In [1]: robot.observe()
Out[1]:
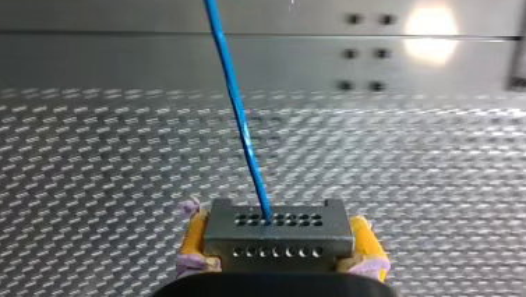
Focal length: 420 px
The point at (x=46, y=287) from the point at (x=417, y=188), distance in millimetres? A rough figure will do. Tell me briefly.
Around 429 mm.

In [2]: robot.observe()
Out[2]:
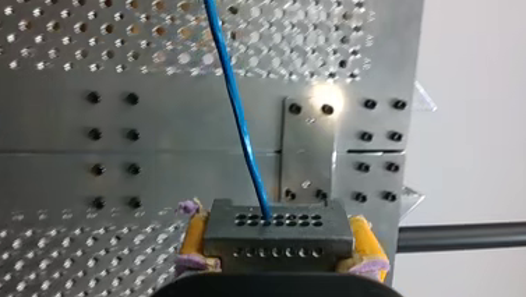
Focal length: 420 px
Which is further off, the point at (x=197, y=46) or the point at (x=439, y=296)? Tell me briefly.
Probably the point at (x=439, y=296).

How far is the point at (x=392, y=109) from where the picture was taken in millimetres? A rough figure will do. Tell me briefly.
Maybe 395 mm.

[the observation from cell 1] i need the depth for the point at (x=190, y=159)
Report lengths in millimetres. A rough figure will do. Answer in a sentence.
Its depth is about 433 mm.

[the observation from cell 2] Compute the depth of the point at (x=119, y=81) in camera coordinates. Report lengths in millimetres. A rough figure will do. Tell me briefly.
Around 354 mm.

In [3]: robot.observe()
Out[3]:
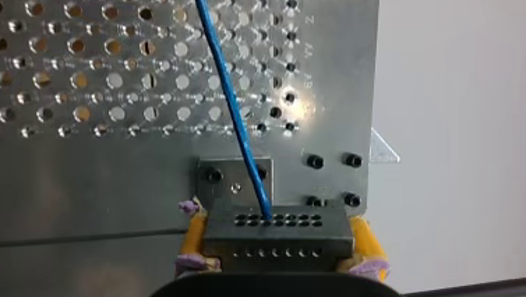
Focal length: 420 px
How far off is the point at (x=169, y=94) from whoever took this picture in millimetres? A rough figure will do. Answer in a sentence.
The point at (x=169, y=94) sits about 266 mm away.

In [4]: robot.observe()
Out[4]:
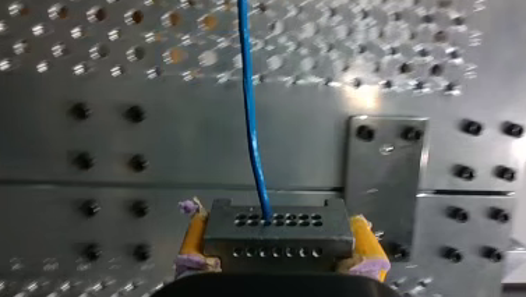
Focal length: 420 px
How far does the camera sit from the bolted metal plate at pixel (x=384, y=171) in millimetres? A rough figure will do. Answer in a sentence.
It's about 268 mm away.

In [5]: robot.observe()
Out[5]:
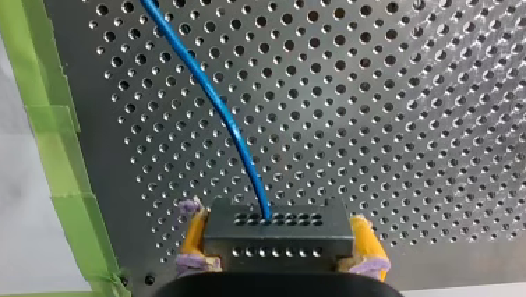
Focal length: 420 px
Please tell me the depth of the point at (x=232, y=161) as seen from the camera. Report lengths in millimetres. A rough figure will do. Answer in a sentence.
I'd say 393 mm.

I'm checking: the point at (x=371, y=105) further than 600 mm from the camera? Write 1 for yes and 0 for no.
0

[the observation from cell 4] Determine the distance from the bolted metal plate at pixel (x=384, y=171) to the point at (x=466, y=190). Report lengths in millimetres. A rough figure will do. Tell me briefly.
Estimated: 62 mm.

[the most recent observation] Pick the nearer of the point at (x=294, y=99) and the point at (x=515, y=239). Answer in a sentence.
The point at (x=294, y=99) is nearer the lens.

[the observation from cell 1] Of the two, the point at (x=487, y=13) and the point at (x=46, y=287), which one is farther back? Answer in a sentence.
The point at (x=46, y=287) lies farther out.

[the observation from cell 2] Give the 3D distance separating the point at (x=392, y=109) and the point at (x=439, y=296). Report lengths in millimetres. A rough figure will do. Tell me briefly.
roughly 241 mm

